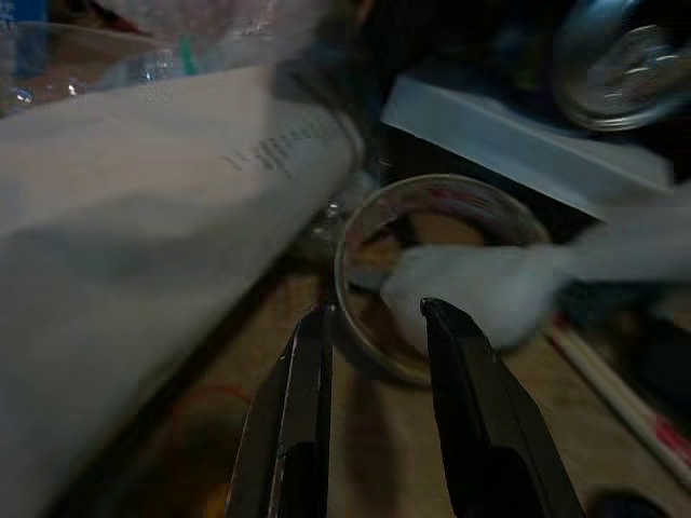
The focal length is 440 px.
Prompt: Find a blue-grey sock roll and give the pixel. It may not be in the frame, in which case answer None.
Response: None

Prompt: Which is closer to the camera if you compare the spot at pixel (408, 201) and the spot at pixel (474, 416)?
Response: the spot at pixel (474, 416)

